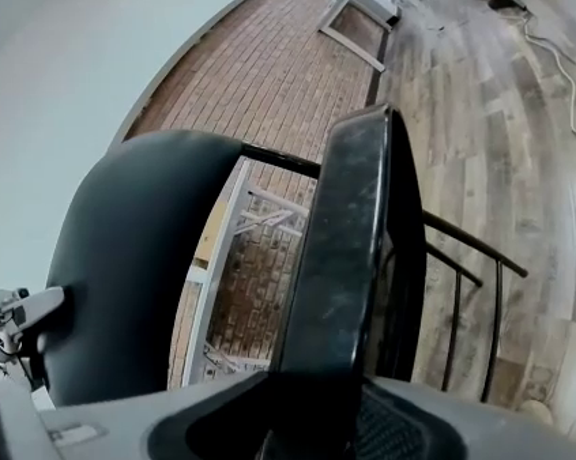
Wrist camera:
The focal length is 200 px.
Operator: Kindly provide the distance between the surface at (244,310) and the surface at (222,207). Report lengths in centimeters. Answer in a sentence.
Robot: Taking depth into account, the surface at (244,310) and the surface at (222,207) are 56.2 cm apart.
Operator: Does the surface at (244,310) lie beyond 200 cm of the camera? Answer yes or no.
Robot: no
Operator: Guess how far the surface at (430,276) is from the lens. Report lengths in centimeters. Answer in a sentence.
Robot: The surface at (430,276) has a depth from the camera of 66.4 cm.
Operator: Find which of the surface at (222,207) and the surface at (437,373) lies farther from the camera. Answer in a sentence.
Robot: Comparing the surface at (437,373) and the surface at (222,207), the more distant object is the surface at (222,207).
